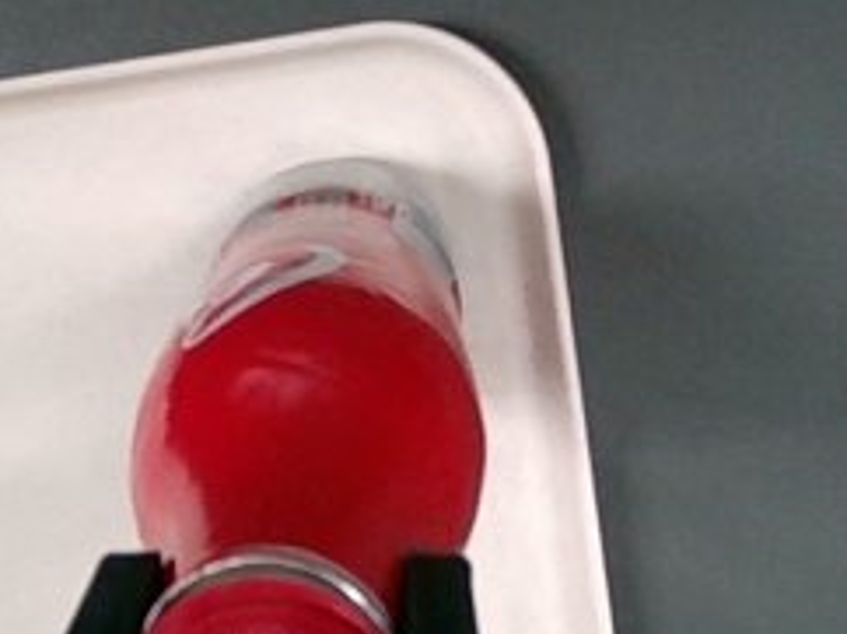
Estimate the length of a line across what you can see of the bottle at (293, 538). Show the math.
True size: about 4.0 cm
Opposite edges: (140, 531), (458, 546)
Size in the image = sqrt((458 - 140)^2 + (546 - 531)^2) = 318 px
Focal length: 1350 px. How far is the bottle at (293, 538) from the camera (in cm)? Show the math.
Depth = focal length * true size / size in the image = 1350 * 4.0 / 318 = 17.0 cm
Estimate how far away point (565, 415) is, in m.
0.301
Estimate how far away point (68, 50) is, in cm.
30.6
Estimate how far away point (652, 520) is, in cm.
30.2
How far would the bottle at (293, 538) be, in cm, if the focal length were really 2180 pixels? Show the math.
Depth = focal length * true size / size in the image = 2180 * 4.0 / 318 = 27.4 cm
